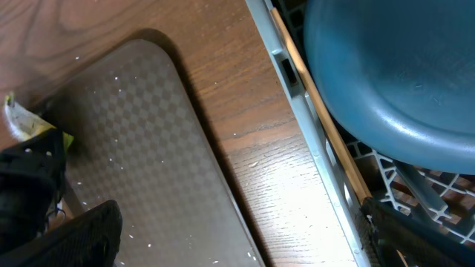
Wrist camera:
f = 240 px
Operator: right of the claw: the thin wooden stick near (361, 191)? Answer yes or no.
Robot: Yes
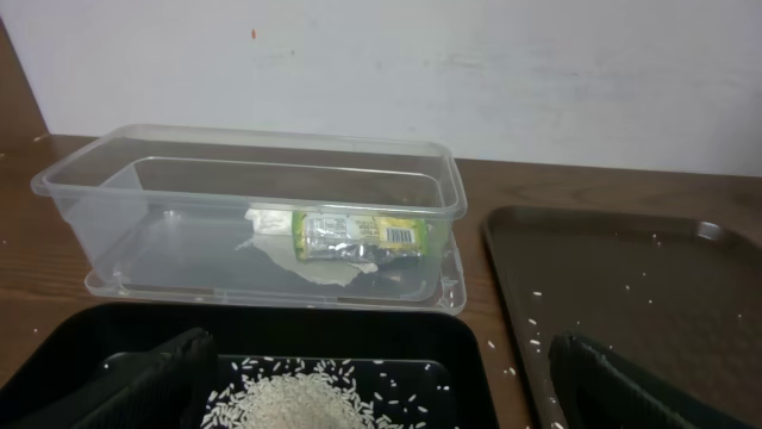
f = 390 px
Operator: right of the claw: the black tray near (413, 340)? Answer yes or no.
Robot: Yes
